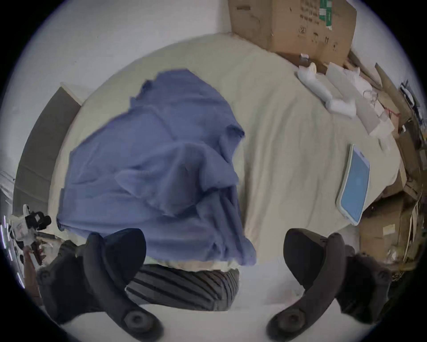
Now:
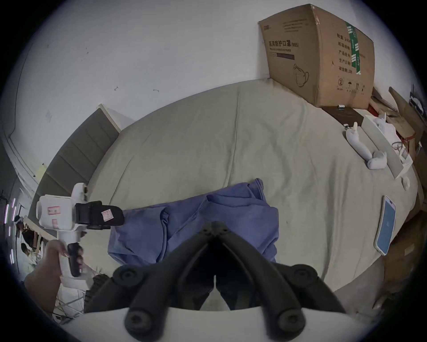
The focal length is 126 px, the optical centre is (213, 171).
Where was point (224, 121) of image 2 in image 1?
[161, 69]
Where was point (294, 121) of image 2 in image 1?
[234, 59]
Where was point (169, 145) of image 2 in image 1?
[112, 102]
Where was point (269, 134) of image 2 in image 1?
[199, 71]
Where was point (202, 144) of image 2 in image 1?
[136, 93]
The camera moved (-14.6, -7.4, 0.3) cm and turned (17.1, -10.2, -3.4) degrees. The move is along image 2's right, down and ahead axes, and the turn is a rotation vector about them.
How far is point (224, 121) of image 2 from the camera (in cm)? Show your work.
Match in image 1: (161, 69)
Lens distortion: too large to triangulate
Depth by eye ≈ 47.9 cm
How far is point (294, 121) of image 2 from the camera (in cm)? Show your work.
Match in image 1: (234, 59)
Lens distortion: too large to triangulate
Depth by eye ≈ 37.1 cm
